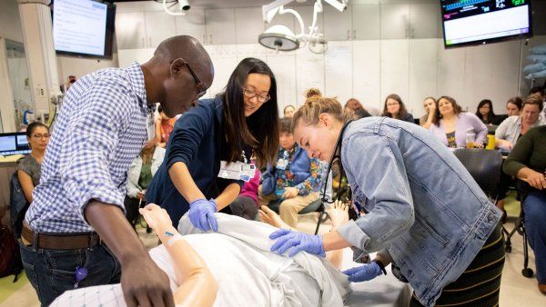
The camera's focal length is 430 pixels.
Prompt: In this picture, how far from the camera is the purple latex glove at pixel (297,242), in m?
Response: Approximately 1.55m.

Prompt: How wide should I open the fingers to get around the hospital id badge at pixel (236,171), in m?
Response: Approximately 0.08m.

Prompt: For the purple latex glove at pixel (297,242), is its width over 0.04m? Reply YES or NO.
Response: YES.

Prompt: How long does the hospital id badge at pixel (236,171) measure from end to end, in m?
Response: Approximately 0.15m.

